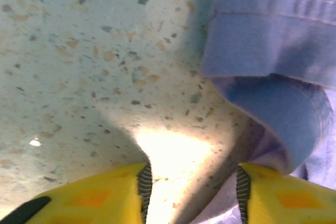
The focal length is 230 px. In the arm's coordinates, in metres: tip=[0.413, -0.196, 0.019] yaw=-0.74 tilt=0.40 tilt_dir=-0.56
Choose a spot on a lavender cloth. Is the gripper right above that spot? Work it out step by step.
Lavender cloth: pixel (296, 6)
Going straight down, the gripper lands at: (187, 164)
Gap right in the picture ≈ 0.032 m
Gap up in the picture ≈ 0.063 m
Picture right, in the arm's axes = (cos(yaw), sin(yaw)) = (cos(-0.74), sin(-0.74)) = (0.738, -0.674)
Picture up, in the arm's axes = (-sin(yaw), cos(yaw)) = (0.674, 0.738)
Move = gap right · picture right + gap up · picture up = 0.032 · (0.738, -0.674) + 0.063 · (0.674, 0.738) = (0.066, 0.025) m
Goal = tip + move = (0.413, -0.196) + (0.066, 0.025) = (0.479, -0.171) m
Distance to move = √(0.066² + 0.025²) = 0.071 m
Lined up (within 0.02 m)? 0.071 ≥ 0.02, so no
